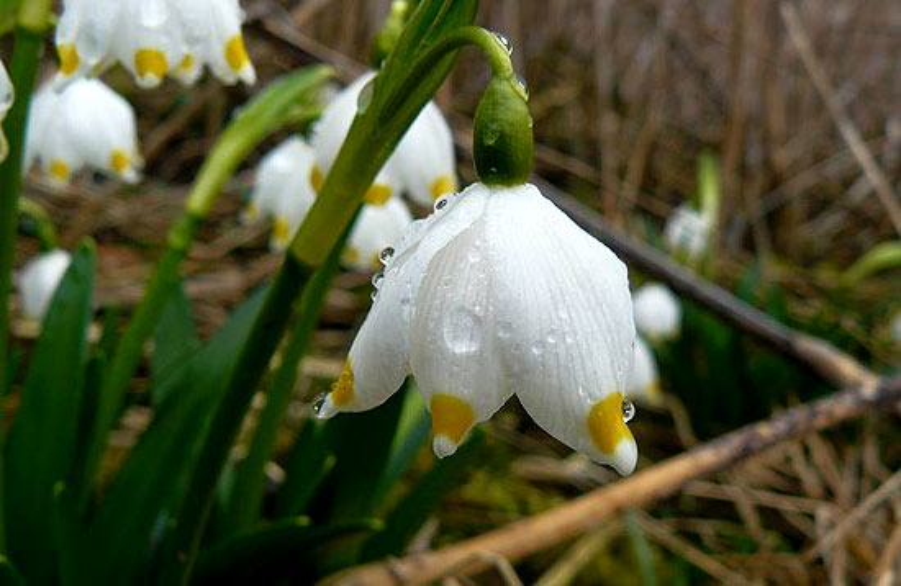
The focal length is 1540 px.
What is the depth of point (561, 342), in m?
0.113
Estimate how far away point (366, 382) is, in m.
0.117
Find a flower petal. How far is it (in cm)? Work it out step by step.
Pixel: (564, 323)
Edges: (521, 189), (620, 470)
Apparent size = √((620 − 521)² + (470 − 189)²) = 298 px
Real size ≈ 2.2 cm
Distance = focal length × real size ÷ apparent size = 1540 × 2.2 ÷ 298 = 11.4 cm
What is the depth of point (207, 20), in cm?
15.0
